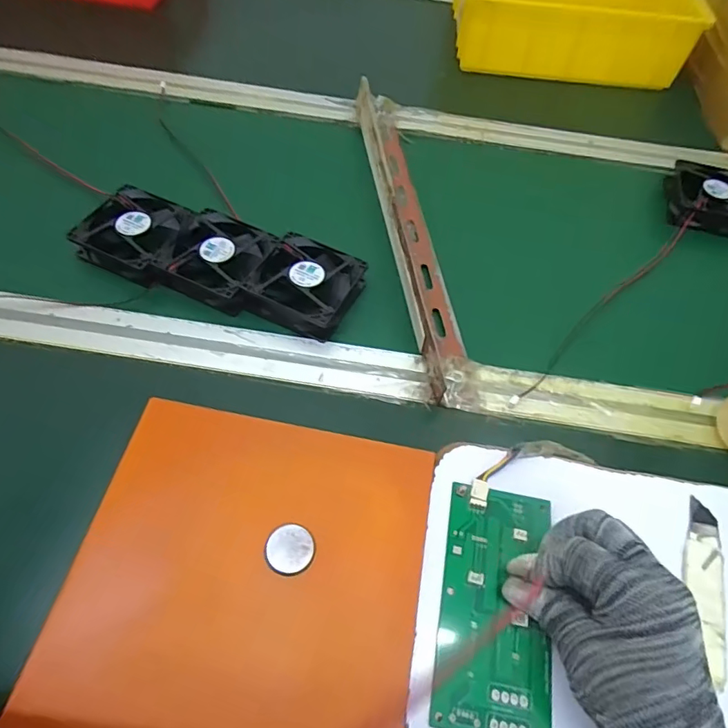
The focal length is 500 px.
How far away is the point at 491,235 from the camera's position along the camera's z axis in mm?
536

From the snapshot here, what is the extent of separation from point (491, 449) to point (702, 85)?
619 millimetres

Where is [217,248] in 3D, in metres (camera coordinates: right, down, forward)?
(-0.124, -0.097, 0.422)

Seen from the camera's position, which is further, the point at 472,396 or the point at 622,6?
the point at 622,6

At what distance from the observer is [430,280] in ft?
1.467

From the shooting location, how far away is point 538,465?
344mm

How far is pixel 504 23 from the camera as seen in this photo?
590 millimetres

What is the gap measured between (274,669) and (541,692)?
0.503ft

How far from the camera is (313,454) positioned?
36.4 centimetres

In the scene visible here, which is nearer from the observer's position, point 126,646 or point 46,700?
point 46,700

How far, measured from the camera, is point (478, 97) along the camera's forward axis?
670 millimetres

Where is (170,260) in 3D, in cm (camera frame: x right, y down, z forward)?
(-16.1, -8.6, 41.7)

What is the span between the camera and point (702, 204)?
495 millimetres

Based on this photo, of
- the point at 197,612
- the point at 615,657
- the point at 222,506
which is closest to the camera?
the point at 615,657

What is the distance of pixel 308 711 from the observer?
283 millimetres

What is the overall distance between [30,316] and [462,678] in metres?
0.402

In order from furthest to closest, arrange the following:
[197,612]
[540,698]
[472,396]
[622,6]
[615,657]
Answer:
[622,6]
[472,396]
[197,612]
[540,698]
[615,657]

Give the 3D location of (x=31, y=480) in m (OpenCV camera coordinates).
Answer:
(-0.395, 0.138, 0.592)

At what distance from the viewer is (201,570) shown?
0.322 m

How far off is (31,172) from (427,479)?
3.000 ft

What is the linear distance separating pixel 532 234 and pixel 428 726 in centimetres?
45.6

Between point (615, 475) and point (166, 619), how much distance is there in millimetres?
306

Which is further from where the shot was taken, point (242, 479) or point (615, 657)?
point (242, 479)
